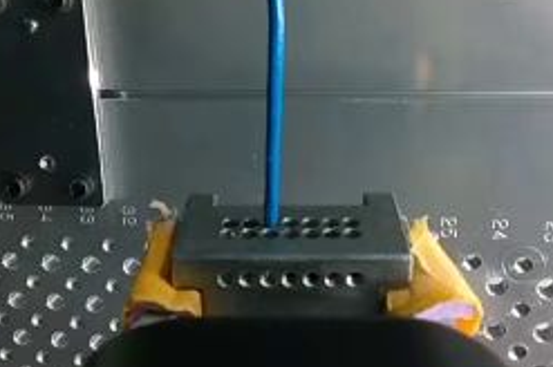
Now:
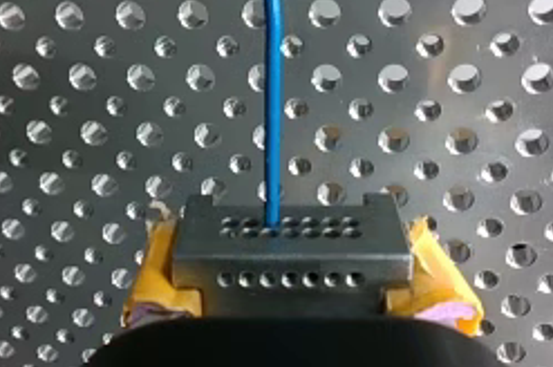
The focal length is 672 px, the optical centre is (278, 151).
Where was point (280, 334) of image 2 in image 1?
on the gripper
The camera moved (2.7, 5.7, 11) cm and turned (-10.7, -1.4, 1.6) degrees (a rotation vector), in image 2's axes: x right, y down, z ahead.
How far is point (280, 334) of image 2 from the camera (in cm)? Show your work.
Same point in image 1: it moves with the camera, so can't triangulate
Depth by eye: about 8.1 cm
